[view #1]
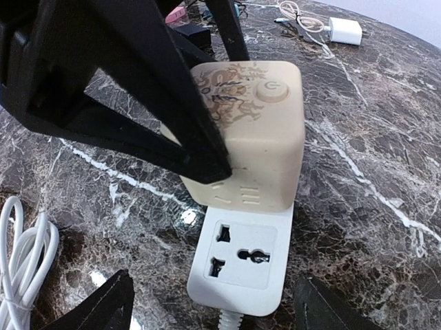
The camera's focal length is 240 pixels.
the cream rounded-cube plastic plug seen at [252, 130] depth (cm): 8.0
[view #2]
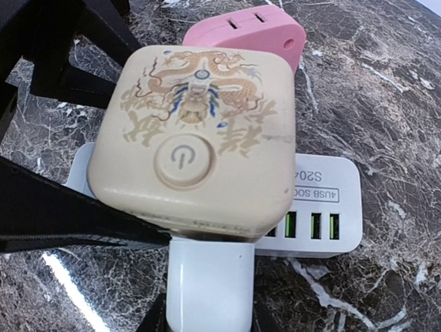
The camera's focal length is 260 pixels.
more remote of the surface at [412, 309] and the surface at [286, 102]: surface at [412, 309]
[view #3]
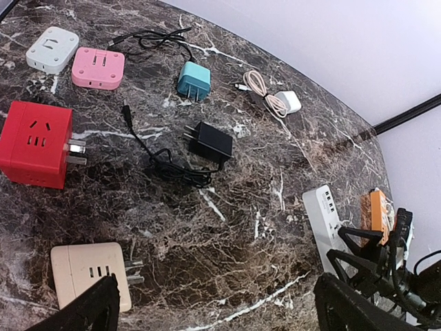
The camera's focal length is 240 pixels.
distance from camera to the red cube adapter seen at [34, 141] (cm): 14.9
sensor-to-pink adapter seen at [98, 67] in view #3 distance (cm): 24.6
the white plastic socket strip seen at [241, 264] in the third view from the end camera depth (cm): 11.1
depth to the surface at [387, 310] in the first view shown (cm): 10.2
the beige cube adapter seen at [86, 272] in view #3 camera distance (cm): 14.4
